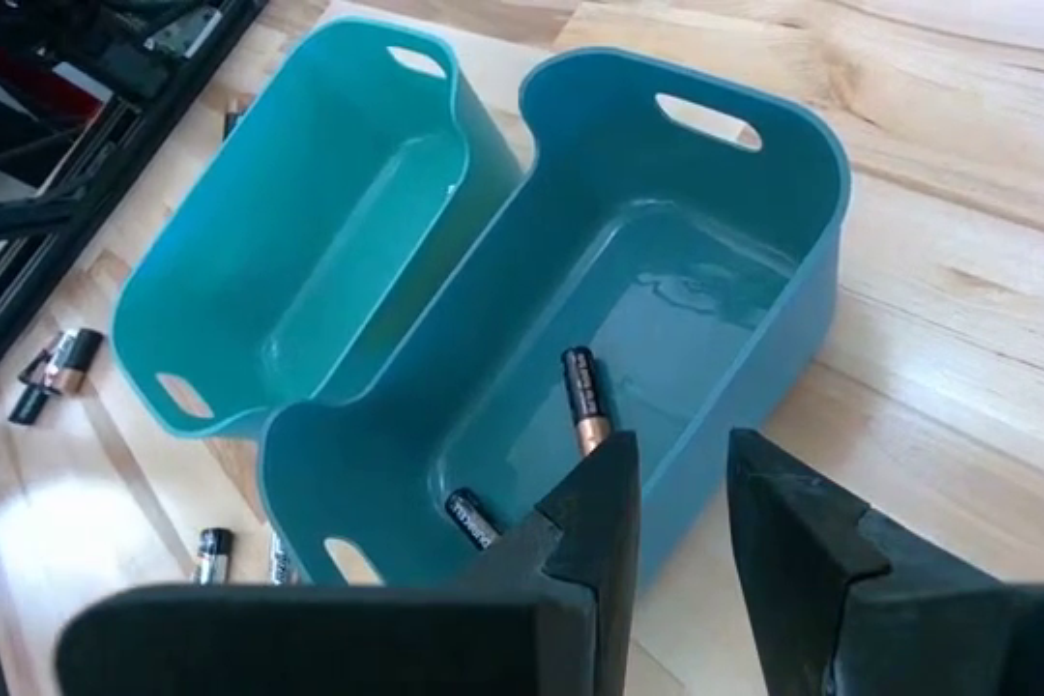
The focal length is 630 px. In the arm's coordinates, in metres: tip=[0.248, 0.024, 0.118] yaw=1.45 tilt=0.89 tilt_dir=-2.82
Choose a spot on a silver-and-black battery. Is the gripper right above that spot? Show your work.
Silver-and-black battery: pixel (217, 538)
Spot straight below the gripper: (822, 543)
Gap right in the image ≈ -0.301 m
Gap up in the image ≈ 0.018 m
Image right, in the arm's axes = (cos(yaw), sin(yaw)) = (cos(1.45), sin(1.45)) = (0.121, 0.993)
Image up, in the arm's axes = (-sin(yaw), cos(yaw)) = (-0.993, 0.121)
Move = gap right × image right + gap up × image up = -0.301 × (0.121, 0.993) + 0.018 × (-0.993, 0.121) = (-0.054, -0.297) m
Target = tip + move = (0.248, 0.024) + (-0.054, -0.297) = (0.194, -0.273) m
Distance to move = √((-0.054)² + (-0.297)²) = 0.302 m
Lined up (within 0.02 m)? 0.302 ≥ 0.02, so no
